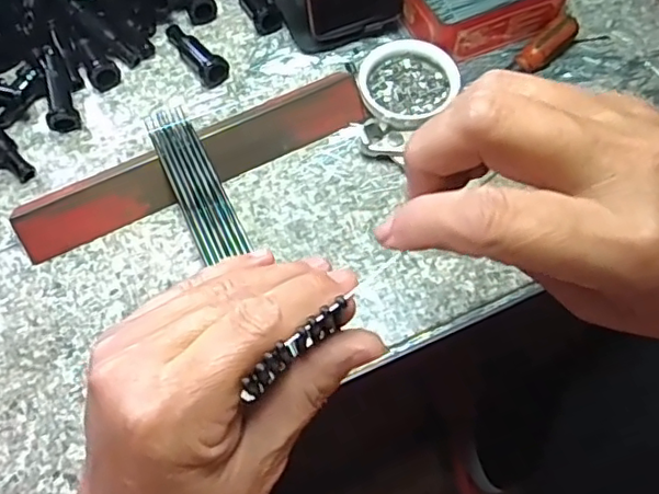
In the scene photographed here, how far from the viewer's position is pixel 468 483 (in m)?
0.92

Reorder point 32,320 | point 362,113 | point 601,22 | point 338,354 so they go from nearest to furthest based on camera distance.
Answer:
point 338,354
point 32,320
point 362,113
point 601,22

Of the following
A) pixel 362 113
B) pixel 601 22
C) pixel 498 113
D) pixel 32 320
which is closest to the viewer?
pixel 498 113

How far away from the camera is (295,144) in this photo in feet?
1.59

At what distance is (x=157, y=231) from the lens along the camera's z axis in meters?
0.46

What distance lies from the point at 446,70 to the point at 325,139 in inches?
4.24

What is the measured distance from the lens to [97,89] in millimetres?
512

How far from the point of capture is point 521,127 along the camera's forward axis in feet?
0.57

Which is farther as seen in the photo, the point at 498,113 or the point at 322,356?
the point at 322,356

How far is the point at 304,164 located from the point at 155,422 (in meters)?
0.32

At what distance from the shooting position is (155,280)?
439 millimetres

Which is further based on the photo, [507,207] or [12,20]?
[12,20]

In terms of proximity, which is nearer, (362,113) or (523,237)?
(523,237)

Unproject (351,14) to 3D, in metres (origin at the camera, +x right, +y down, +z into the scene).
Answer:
(0.031, -0.334, 0.914)

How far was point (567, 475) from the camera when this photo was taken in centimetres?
65.5

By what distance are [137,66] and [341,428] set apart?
0.66 m

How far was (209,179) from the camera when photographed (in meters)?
0.45

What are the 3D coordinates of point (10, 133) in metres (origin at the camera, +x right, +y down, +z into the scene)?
(-0.247, -0.089, 0.493)

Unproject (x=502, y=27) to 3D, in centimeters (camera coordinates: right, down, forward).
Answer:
(13.7, -17.4, 50.8)

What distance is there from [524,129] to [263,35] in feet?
1.32

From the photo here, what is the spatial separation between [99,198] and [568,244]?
1.139 feet

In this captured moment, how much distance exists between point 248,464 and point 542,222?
4.59 inches

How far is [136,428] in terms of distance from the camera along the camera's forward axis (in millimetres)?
183
